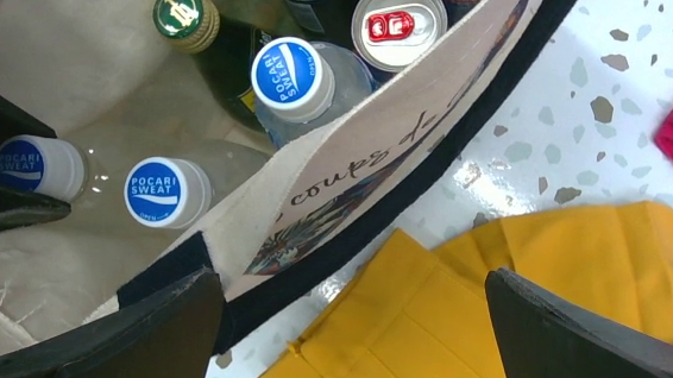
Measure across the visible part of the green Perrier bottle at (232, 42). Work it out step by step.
Physical size ≈ 3.9 cm
Opposite edges: (200, 72), (251, 25)
Size in pixels = √((251 - 200)² + (72 - 25)²) = 69 px
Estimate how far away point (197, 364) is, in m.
0.126
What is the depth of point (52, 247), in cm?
22.2
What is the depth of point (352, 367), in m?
0.335
